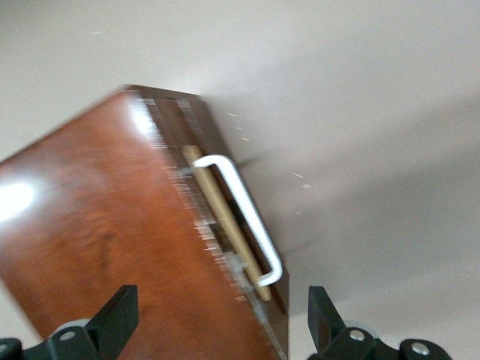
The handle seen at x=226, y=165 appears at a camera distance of 0.336 m.
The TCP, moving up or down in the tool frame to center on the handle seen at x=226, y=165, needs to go 0.067 m up.
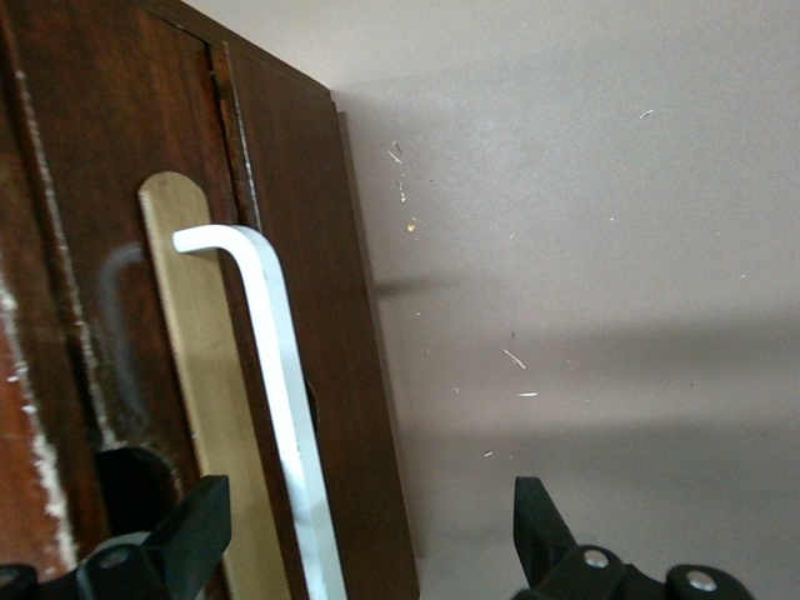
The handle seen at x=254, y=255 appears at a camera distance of 0.153 m.
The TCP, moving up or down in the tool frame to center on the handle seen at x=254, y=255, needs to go 0.079 m up.
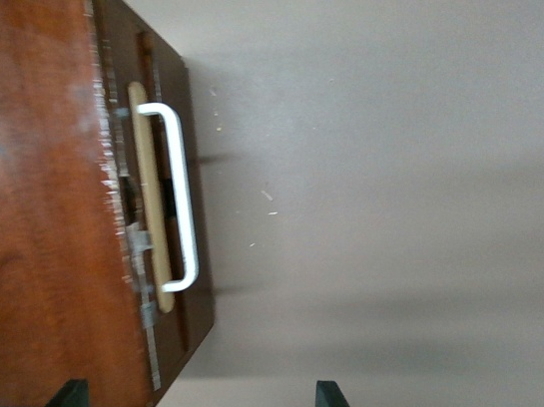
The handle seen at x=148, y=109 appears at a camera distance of 0.327 m.
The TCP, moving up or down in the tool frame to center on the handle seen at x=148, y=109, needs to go 0.162 m up.
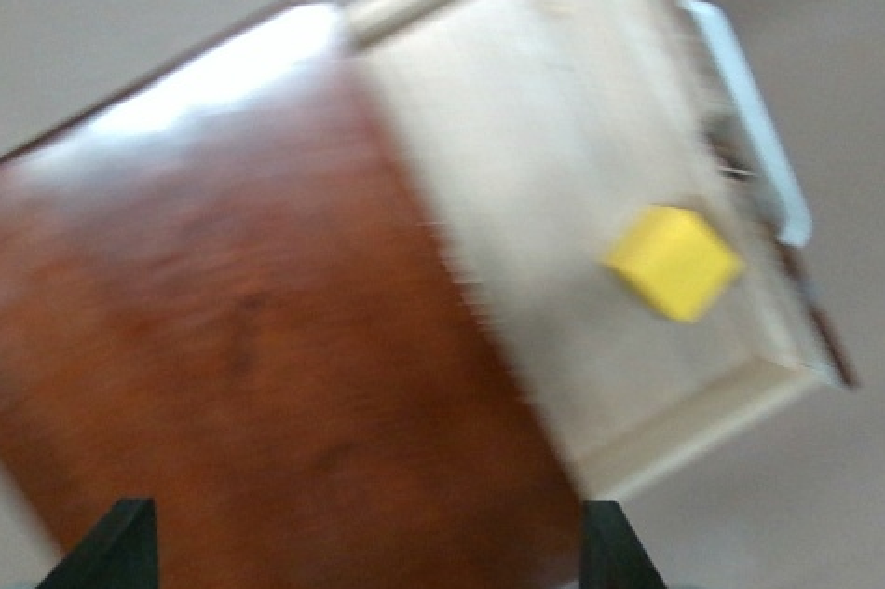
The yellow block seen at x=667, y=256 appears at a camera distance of 0.426 m.
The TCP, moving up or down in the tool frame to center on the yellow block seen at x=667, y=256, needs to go 0.032 m up.
